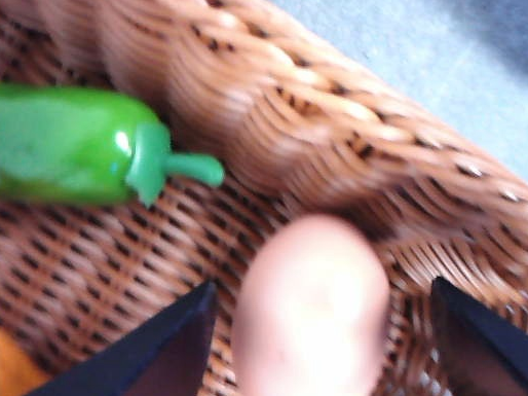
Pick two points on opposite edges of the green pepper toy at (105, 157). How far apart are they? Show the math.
Actual size ~ 2.9 cm
Edges: (103, 205), (108, 91)
Size in pixels = sqrt((108 - 103)**2 + (205 - 91)**2) = 114 px
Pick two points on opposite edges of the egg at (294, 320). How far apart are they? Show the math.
Actual size ~ 4.1 cm
Edges: (233, 320), (384, 320)
Size in pixels = 384 - 233 = 151 px
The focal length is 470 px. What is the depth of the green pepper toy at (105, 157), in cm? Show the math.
Distance from the camera = focal length * actual size / size in pixels = 470 * 2.9 / 114 = 12.0 cm
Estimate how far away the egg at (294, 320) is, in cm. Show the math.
Distance from the camera = focal length * actual size / size in pixels = 470 * 4.1 / 151 = 12.8 cm
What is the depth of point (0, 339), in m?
0.125
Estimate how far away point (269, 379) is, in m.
0.119
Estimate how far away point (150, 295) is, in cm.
15.2
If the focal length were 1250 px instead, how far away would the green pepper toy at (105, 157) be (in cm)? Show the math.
Distance from the camera = focal length * actual size / size in pixels = 1250 * 2.9 / 114 = 31.8 cm
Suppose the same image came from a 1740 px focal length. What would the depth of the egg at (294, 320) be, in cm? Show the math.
Distance from the camera = focal length * actual size / size in pixels = 1740 * 4.1 / 151 = 47.2 cm
